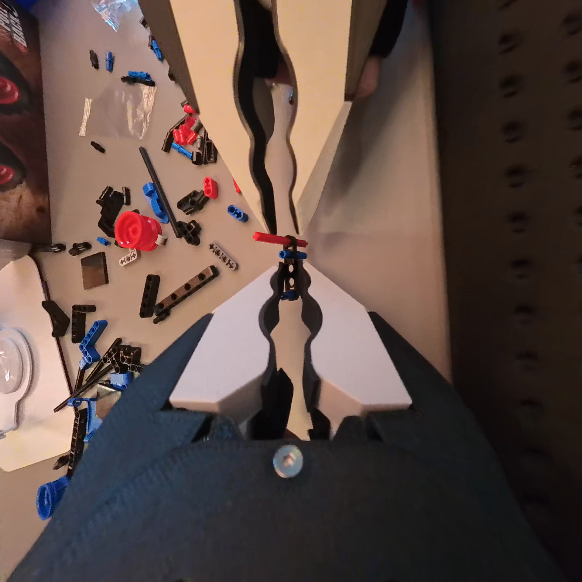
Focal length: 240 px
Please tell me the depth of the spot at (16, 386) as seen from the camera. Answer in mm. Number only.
271
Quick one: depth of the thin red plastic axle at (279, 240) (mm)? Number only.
137
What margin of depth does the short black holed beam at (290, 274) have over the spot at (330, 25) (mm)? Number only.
60
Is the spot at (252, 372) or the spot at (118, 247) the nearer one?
spot at (252, 372)
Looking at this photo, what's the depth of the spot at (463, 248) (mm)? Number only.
128
